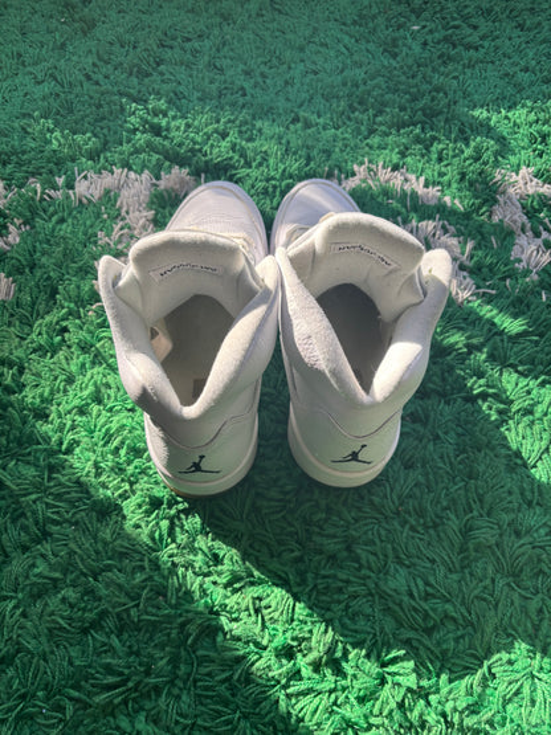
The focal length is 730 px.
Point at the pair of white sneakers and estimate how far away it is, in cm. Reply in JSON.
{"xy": [235, 322], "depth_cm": 51.6}
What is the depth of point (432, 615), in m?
0.547
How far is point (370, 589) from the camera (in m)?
0.558
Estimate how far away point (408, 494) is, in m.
0.596
